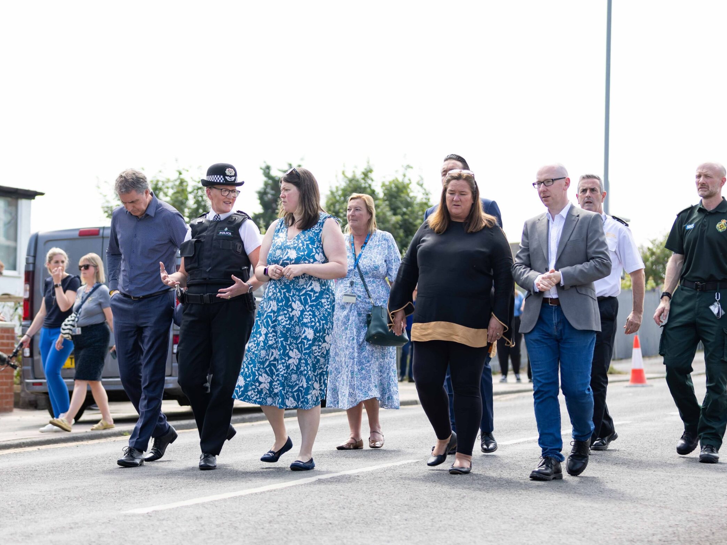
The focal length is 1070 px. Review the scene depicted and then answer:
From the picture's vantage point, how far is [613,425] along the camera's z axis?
389 inches

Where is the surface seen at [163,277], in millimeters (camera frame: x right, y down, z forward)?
(-1439, 36, 7733)

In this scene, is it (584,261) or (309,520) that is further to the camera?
(584,261)

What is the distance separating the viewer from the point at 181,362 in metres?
7.60

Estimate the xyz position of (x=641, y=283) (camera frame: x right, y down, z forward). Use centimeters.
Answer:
(223, 9, 861)

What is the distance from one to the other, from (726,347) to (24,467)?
5.36 m

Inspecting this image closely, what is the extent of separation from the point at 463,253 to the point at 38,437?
17.3 ft

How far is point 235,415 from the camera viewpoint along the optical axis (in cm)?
1337

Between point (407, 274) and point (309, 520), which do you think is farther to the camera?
point (407, 274)

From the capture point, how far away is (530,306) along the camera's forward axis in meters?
7.13

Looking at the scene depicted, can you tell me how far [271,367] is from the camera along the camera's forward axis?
294 inches

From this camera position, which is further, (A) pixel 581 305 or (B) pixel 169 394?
(B) pixel 169 394

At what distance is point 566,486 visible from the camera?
6633mm

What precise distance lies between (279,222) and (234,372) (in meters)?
1.11

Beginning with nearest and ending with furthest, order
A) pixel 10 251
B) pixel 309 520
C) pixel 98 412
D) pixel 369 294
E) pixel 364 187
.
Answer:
pixel 309 520 < pixel 369 294 < pixel 98 412 < pixel 10 251 < pixel 364 187

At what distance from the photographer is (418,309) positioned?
717 cm

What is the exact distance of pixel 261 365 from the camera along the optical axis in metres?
7.46

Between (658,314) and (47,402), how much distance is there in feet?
32.2

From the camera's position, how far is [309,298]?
297 inches

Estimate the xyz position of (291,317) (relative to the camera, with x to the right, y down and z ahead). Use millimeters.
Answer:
(-502, 314, 7512)

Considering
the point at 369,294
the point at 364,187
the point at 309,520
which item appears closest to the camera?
the point at 309,520

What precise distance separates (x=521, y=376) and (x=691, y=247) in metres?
14.9

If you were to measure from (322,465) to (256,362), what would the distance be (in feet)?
3.06
